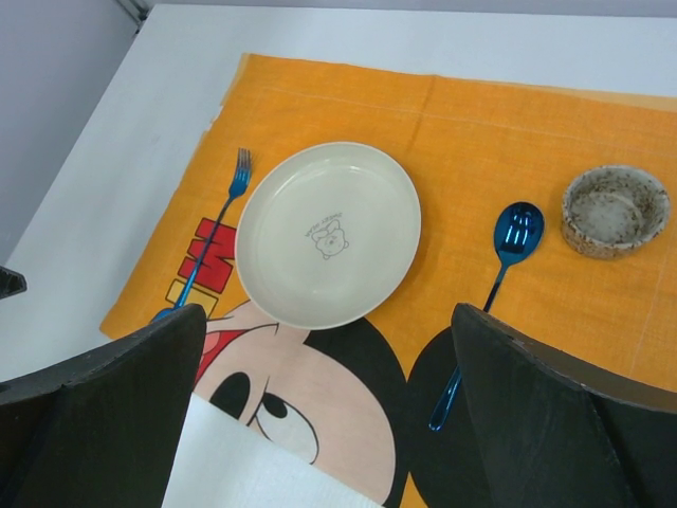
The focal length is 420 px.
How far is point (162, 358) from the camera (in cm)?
11.2
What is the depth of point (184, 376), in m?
0.129
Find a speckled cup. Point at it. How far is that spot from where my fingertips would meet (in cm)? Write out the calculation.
Where the fingertips would meet: pixel (328, 314), depth ≈ 14.9 cm
Speckled cup: pixel (615, 210), depth ≈ 34.8 cm
Forward = object depth − fingertip depth = 34.8 − 14.9 = 19.9 cm
Right of the fingertips ≈ 23.9 cm
Down from the fingertips ≈ -6.0 cm
Straight-line distance = √(forward² + right² + down²) = √(19.9² + 23.9² + (-6.0)²) = 31.7 cm
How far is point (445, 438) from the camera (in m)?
0.339
